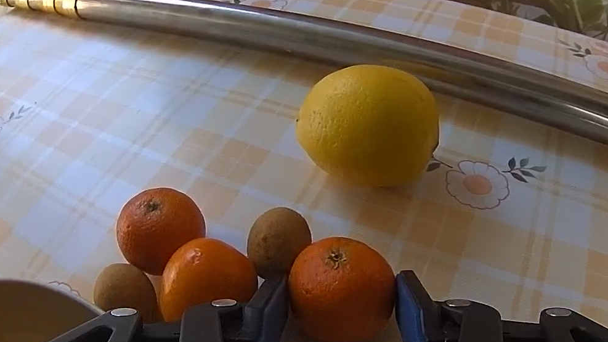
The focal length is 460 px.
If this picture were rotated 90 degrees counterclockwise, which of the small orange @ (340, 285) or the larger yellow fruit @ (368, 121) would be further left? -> The larger yellow fruit.
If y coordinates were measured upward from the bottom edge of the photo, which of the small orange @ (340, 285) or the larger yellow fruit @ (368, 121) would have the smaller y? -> The small orange.
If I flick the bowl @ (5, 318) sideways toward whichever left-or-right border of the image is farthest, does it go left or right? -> Right.
